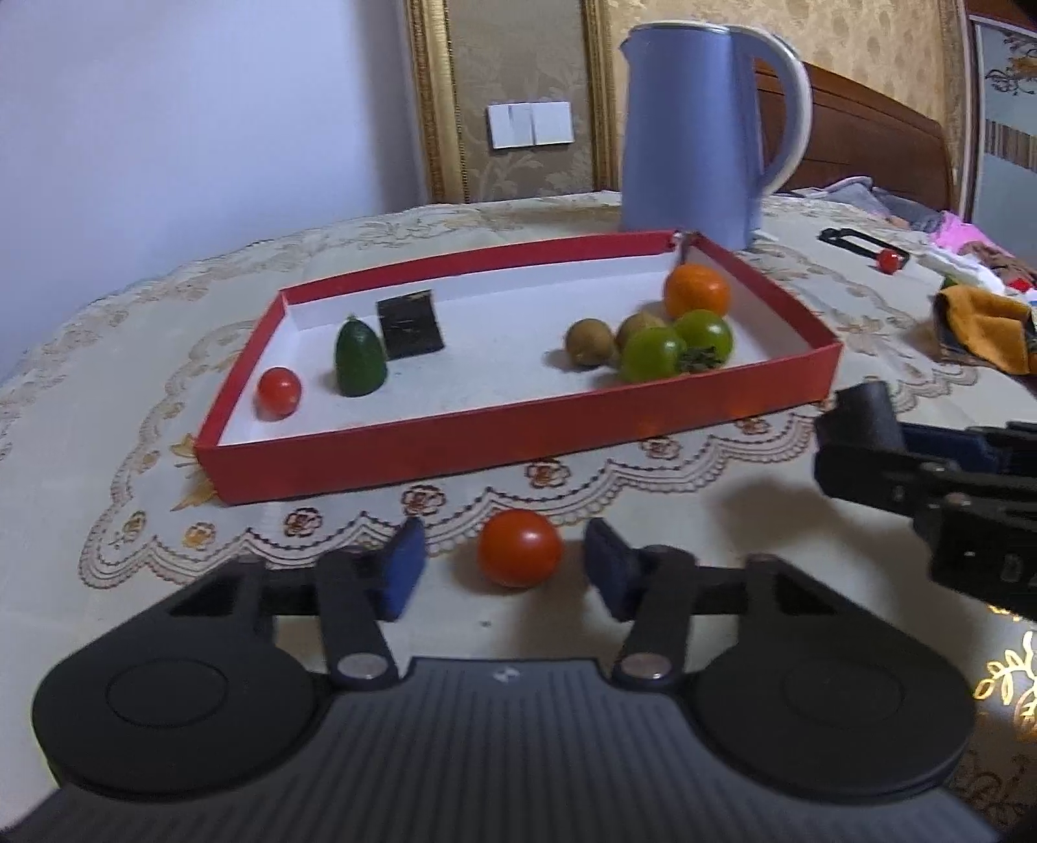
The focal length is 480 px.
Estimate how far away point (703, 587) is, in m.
0.087
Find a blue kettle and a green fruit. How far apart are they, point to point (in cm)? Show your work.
Blue kettle: pixel (693, 144), depth ~ 37.1 cm
Green fruit: pixel (361, 370), depth ~ 24.8 cm
Gap across the image ~ 33.2 cm
Depth gap = 37.1 - 24.8 = 12.3 cm
Straight-line distance = sqrt(gap across the image**2 + depth gap**2) = sqrt(33.2**2 + 12.3**2) = 35.4 cm
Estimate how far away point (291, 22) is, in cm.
62.6
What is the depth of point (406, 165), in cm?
87.4
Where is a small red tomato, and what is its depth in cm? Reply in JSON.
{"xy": [279, 390], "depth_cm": 23.5}
